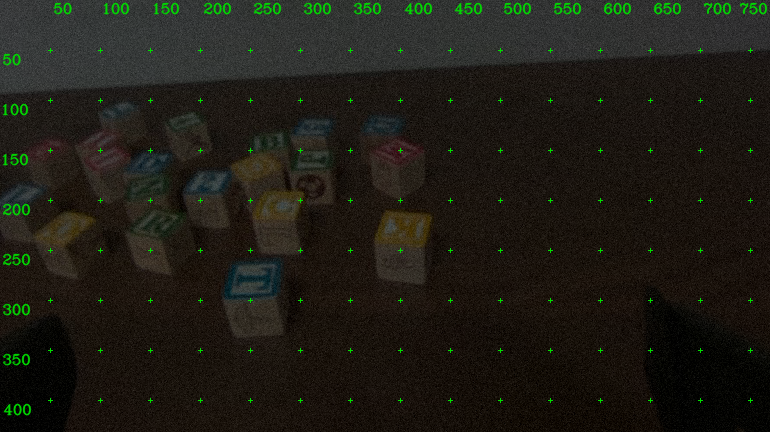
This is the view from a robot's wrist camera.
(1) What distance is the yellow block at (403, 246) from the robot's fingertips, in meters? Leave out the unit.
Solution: 0.237
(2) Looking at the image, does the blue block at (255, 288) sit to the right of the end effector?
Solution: Nope.
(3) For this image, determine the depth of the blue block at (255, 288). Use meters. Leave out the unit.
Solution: 0.306
